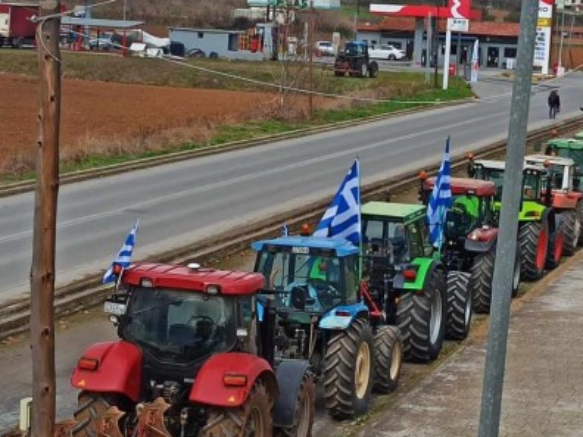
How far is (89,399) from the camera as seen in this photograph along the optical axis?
44.0ft

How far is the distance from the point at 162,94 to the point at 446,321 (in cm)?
5249

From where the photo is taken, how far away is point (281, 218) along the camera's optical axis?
32.5 metres

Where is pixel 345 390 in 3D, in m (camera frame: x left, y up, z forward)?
(-0.65, -2.08, 16.93)

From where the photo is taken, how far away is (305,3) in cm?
6556

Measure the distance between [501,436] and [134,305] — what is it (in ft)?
16.3

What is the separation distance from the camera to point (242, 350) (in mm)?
14310

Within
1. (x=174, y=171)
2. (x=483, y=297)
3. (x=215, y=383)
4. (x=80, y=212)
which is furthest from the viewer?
(x=174, y=171)

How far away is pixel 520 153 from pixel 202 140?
1597 inches

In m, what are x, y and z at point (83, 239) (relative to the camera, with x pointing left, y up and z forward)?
(4.43, -0.44, 29.84)

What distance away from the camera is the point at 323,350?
56.8ft

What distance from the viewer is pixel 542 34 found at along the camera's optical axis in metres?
77.9

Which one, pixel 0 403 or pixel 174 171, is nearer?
pixel 0 403

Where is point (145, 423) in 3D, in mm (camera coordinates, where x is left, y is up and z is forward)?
(1359, -1898, 13015)

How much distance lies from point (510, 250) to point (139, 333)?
591 centimetres

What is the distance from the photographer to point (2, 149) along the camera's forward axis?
45993 mm

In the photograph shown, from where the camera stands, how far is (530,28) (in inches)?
362

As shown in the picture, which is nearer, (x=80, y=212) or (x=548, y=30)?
(x=80, y=212)

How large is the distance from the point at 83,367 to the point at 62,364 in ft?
20.7

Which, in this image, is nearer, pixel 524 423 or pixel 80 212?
pixel 524 423

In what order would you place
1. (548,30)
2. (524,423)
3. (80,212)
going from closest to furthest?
(524,423), (80,212), (548,30)

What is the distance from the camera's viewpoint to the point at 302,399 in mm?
15221

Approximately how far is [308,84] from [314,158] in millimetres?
16983
